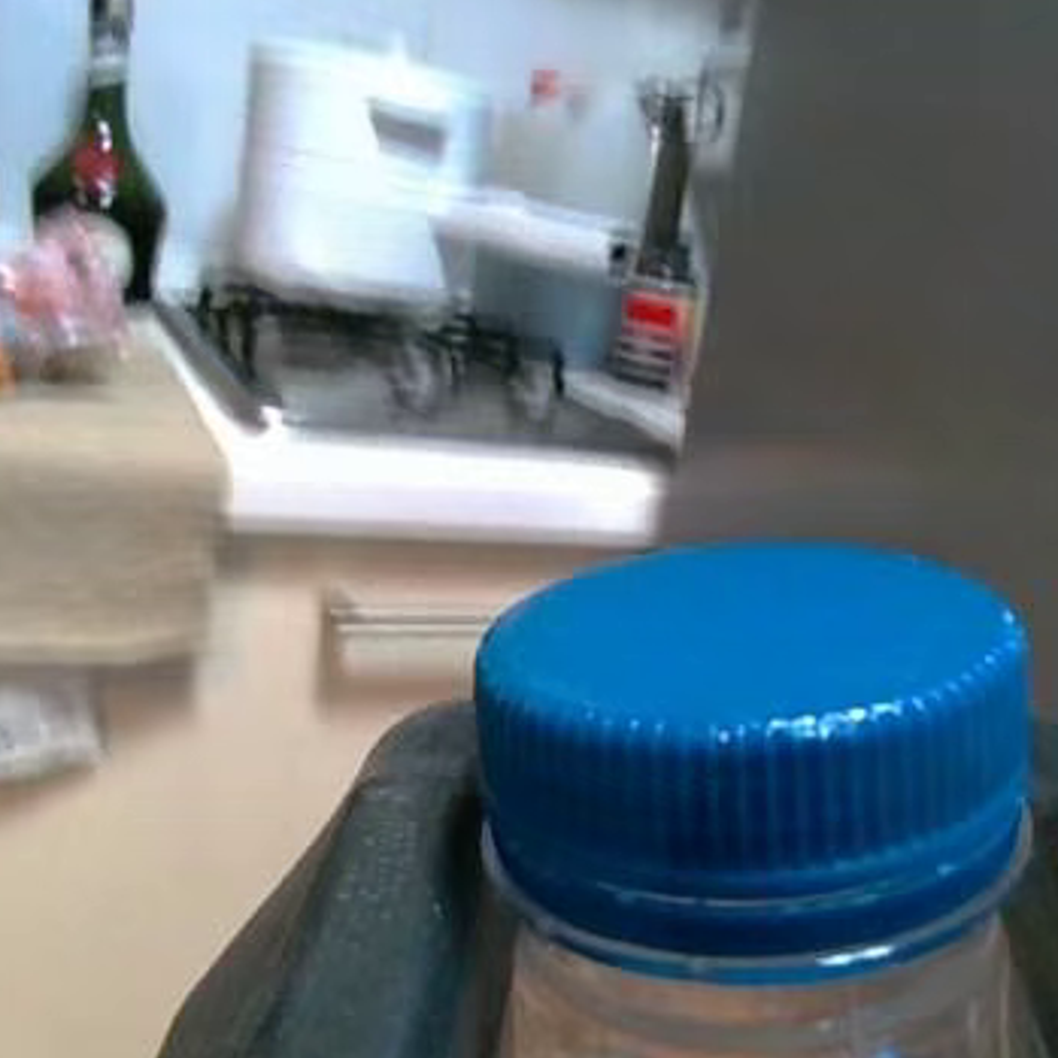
I want a half-size crop that includes the blue cap located at (753, 750). Which half do I discard, right or left?
Answer:
Left
Is the blue cap located at (753, 750) lost if only the right half of the frame is kept?
Answer:
No
